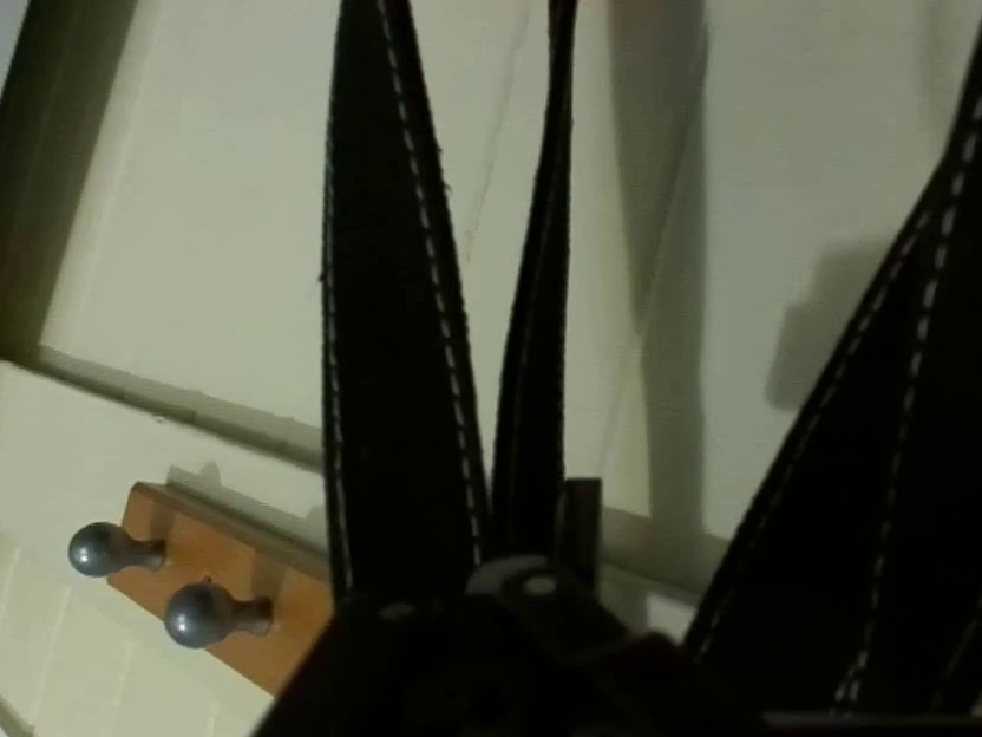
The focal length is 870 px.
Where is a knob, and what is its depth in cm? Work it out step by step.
Location: (207, 615)
Endpoints: (211, 581), (223, 638)
Apparent size = √((223 − 211)² + (638 − 581)²) = 58 px
Actual size ≈ 1.7 cm
Depth = focal length × actual size / apparent size = 870 × 1.7 / 58 = 25.5 cm
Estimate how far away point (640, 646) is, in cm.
9.8
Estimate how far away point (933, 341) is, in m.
0.121
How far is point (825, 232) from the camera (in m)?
0.228
